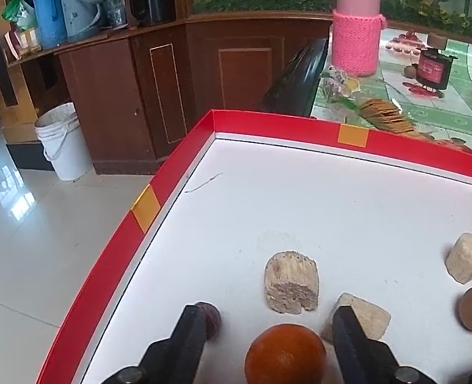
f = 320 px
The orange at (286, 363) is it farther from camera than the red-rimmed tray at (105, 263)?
No.
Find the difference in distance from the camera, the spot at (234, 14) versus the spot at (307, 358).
42.6 in.
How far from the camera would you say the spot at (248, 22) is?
46.8 in.
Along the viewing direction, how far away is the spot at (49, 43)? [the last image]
49.1 in.
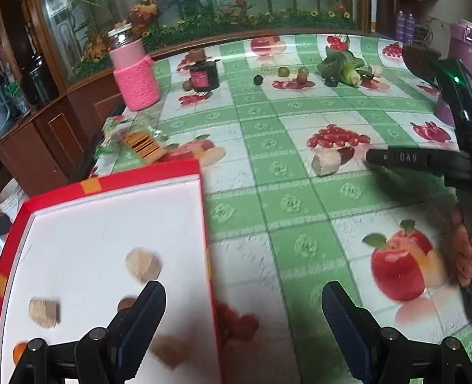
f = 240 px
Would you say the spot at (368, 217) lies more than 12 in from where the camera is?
No.
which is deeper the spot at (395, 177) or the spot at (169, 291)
The spot at (395, 177).
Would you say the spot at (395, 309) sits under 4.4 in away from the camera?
No.
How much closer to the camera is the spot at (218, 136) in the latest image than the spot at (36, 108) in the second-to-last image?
49.8 in.
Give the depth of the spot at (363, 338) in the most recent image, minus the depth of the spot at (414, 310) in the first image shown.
-3.3 in.
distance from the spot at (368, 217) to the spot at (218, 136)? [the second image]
8.7 in.
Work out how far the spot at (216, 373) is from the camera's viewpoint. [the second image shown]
5.1 in.
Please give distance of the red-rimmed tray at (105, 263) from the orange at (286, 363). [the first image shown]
4.1 in.
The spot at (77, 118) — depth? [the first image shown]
58.4 in.
